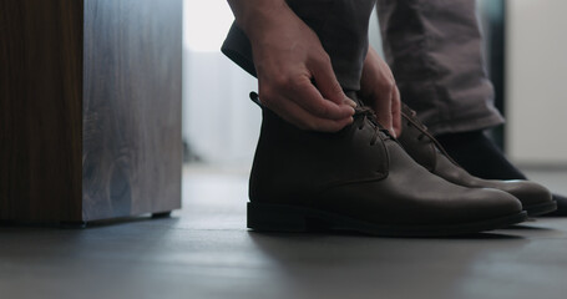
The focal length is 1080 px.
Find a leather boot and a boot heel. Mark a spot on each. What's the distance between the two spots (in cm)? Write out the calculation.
Leather boot: at (360, 185), depth ≈ 115.5 cm
Boot heel: at (276, 218), depth ≈ 119.6 cm
Gap across the image ≈ 9.9 cm
Depth gap = 119.6 − 115.5 = 4.1 cm
Straight-line distance = √(gap across the image² + depth gap²) = √(9.9² + 4.1²) = 10.7 cm
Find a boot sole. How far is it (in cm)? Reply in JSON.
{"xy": [342, 222], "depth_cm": 116.6}
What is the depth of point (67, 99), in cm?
126.2
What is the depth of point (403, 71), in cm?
147.9
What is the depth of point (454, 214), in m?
1.120
